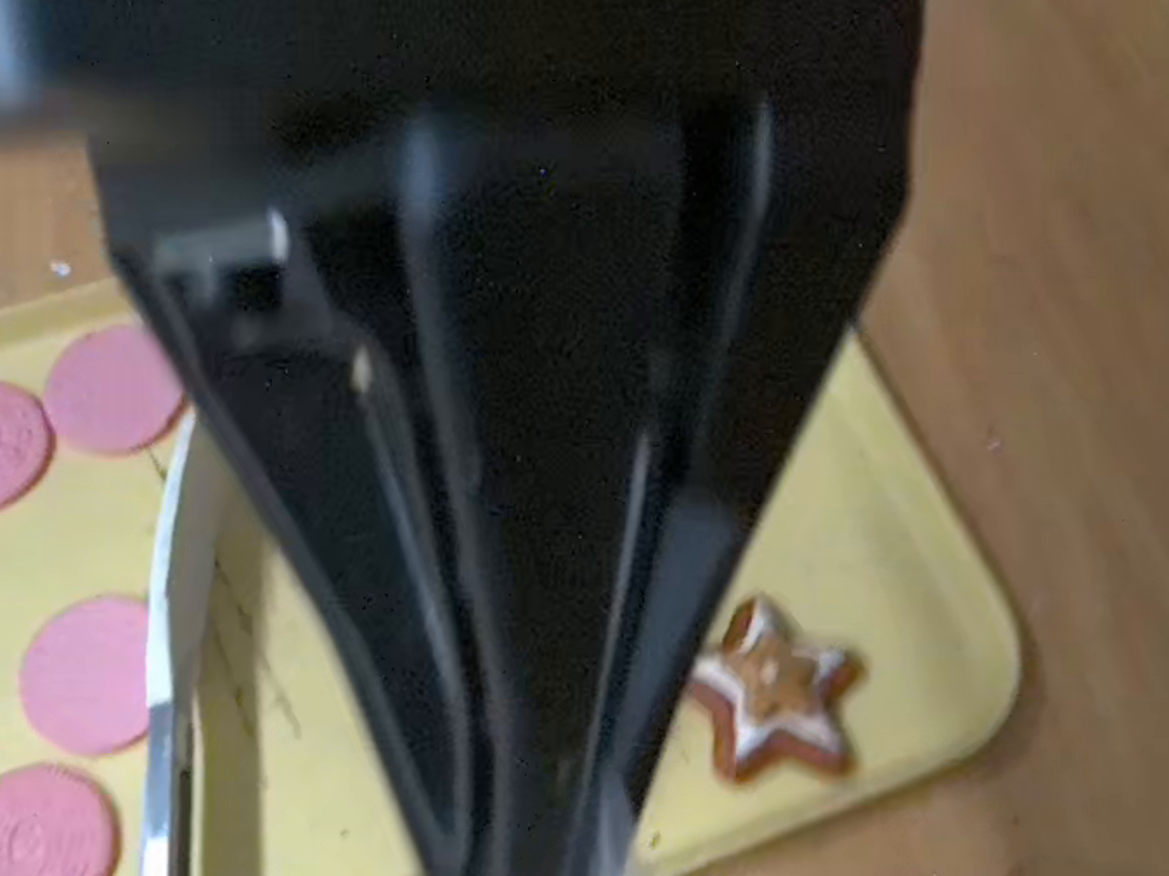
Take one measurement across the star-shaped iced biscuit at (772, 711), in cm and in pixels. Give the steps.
Real size ≈ 4.2 cm
Endpoints: (767, 772), (782, 611)
Size in pixels = sqrt((782 - 767)^2 + (772 - 611)^2) = 162 px
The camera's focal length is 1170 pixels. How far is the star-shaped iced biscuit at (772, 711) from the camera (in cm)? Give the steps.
Distance = focal length * real size / size in pixels = 1170 * 4.2 / 162 = 30.3 cm
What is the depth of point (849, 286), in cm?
9.2
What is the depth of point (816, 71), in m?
0.08
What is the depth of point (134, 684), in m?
0.32
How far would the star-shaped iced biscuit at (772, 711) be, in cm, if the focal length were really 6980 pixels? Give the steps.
Distance = focal length * real size / size in pixels = 6980 * 4.2 / 162 = 181.0 cm
